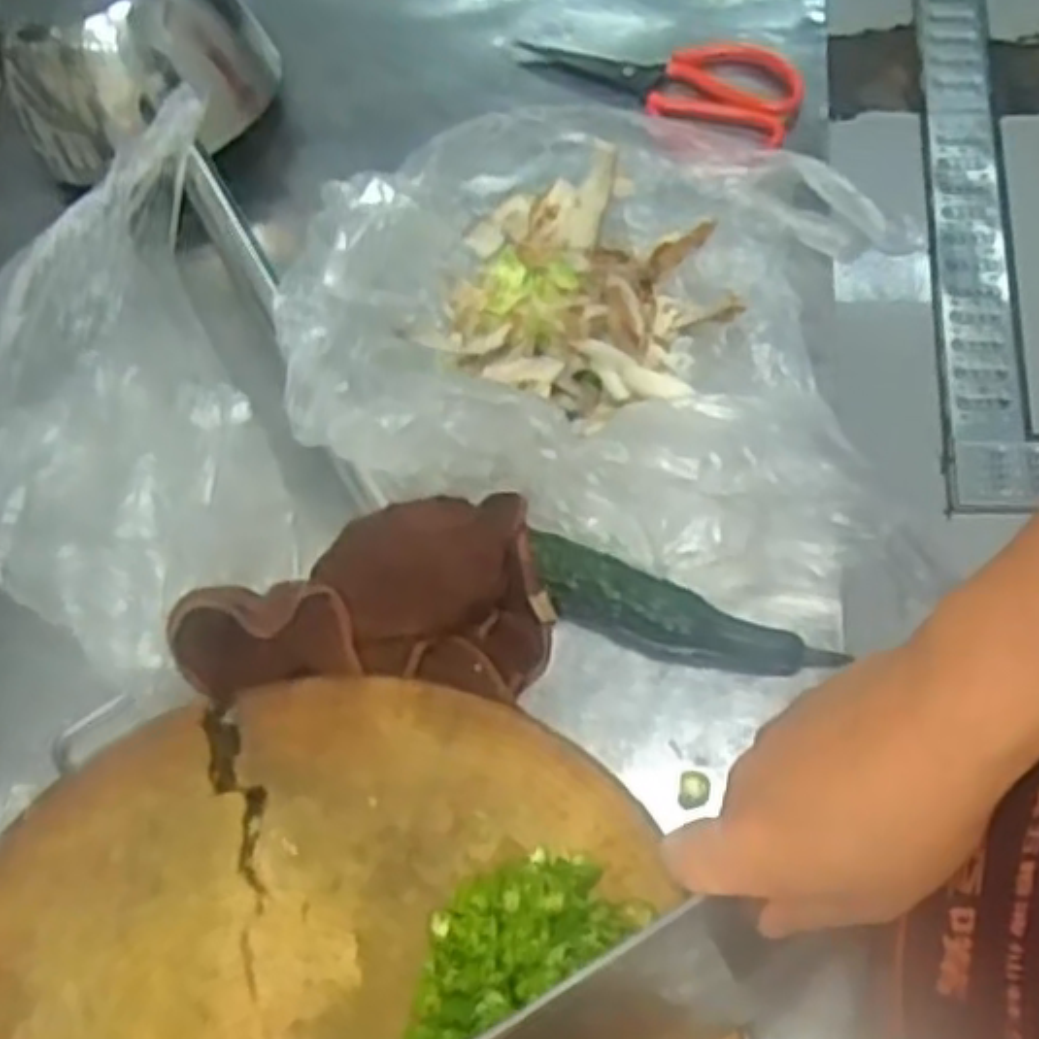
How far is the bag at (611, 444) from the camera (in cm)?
67.9
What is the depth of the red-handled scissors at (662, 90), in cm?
82.7
